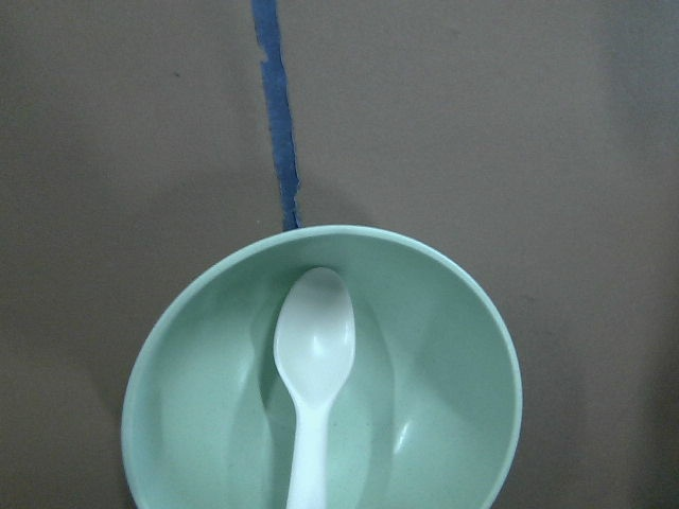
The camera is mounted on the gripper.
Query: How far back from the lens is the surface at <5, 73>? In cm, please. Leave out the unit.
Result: 18.1
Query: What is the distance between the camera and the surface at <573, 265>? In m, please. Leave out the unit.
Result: 0.234
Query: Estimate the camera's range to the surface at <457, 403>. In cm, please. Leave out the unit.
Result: 19.6
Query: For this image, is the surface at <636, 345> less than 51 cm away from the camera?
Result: Yes
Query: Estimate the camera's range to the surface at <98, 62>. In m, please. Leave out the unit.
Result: 0.186
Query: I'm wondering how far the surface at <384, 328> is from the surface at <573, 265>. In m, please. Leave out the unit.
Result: 0.098
